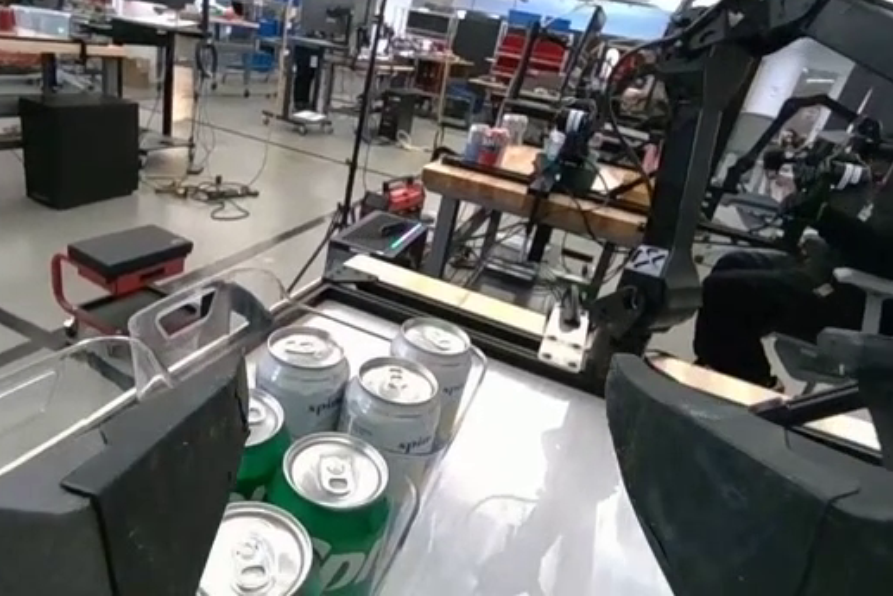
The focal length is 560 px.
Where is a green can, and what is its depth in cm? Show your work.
Position in the image: (327, 489)
Edges: (292, 513), (389, 513)
Size in pixels = 389 - 292 = 97 px
True size: about 4.9 cm
Distance = focal length * true size / size in pixels = 560 * 4.9 / 97 = 28.3 cm
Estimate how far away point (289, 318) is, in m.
0.664
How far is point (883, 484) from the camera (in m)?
0.061
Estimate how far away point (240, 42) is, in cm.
510.2
